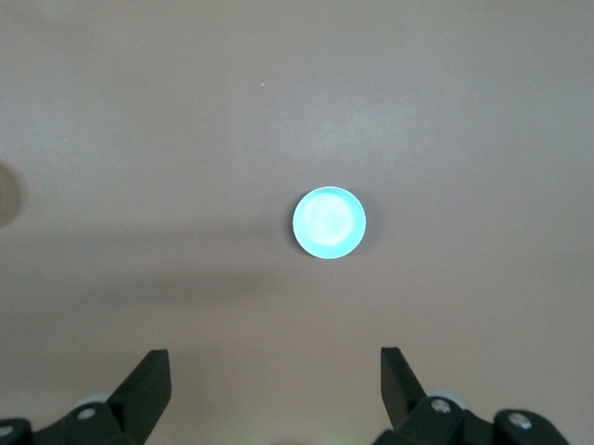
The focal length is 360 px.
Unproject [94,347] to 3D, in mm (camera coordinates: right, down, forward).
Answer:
(-379, 228, 657)

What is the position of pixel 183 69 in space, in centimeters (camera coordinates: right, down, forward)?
(-19.2, -25.6, 59.0)

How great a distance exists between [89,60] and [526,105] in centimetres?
73.5

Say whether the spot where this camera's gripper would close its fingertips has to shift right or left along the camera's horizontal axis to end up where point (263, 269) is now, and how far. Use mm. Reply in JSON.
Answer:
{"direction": "left", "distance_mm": 54}

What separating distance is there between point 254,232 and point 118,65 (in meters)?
0.356

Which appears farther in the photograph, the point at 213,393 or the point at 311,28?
the point at 213,393

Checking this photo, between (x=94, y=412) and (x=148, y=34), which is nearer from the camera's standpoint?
(x=94, y=412)

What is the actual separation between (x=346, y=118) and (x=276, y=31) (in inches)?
7.12

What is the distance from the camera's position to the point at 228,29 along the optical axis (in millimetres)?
581

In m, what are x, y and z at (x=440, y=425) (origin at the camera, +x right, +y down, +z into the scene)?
(0.038, 0.054, 0.096)

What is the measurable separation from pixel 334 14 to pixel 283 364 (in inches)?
24.28

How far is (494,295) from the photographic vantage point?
2.144 ft

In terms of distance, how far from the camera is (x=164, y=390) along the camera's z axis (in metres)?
0.145

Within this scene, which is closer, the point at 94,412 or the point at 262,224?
the point at 94,412

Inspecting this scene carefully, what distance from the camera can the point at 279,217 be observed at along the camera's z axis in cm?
62.8

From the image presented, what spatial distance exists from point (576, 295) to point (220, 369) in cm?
67.3

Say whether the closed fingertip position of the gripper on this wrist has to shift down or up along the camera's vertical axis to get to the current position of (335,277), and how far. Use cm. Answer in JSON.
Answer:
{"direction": "down", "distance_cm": 3.7}

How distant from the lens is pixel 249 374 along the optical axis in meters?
0.669

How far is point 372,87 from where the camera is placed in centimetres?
59.8

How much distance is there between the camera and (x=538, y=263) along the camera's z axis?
64.6 cm

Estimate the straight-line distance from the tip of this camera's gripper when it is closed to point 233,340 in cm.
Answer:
53.1

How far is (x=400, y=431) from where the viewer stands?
0.298 ft

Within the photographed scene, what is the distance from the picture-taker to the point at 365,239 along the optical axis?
636mm

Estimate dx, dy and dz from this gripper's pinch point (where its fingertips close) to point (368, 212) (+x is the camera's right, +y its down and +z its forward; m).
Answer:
(0.132, -0.079, 0.465)

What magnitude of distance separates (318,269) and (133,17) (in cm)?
52.0
